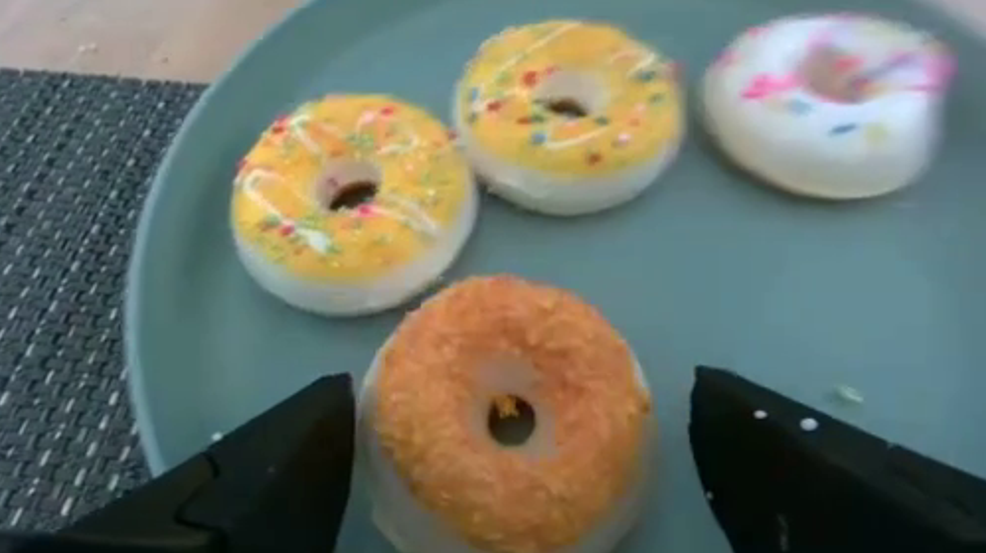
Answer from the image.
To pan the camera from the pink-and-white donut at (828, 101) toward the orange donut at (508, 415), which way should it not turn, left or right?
right

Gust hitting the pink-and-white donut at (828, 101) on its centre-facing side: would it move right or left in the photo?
right

